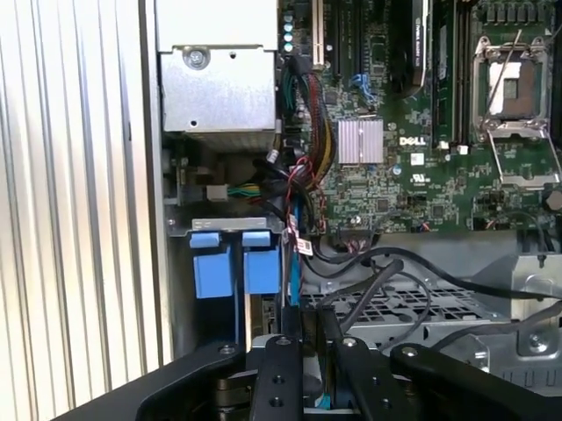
- What's the z-distance of the point at 49,187 from the camera? Reply in plain English.
- I'd estimate 348 millimeters.
- Tell me: the point at 395,358 or the point at 136,286, which is nearer the camera? Reply in plain English.
- The point at 395,358 is nearer.
- Along the viewing direction, how far away is the point at 270,234? Reply in plain English.
- That's 211 millimeters.
- Which one is less deep in the scene, the point at 120,276 or the point at 183,186? Reply in plain English.
- The point at 183,186, it seems.
- Determine the distance from the point at 270,234 to the point at 49,187. Reply in plain English.
- Straight line: 268 millimeters.
- Say the depth of the point at 502,205. Reply in plain English.
- The depth is 358 millimeters.
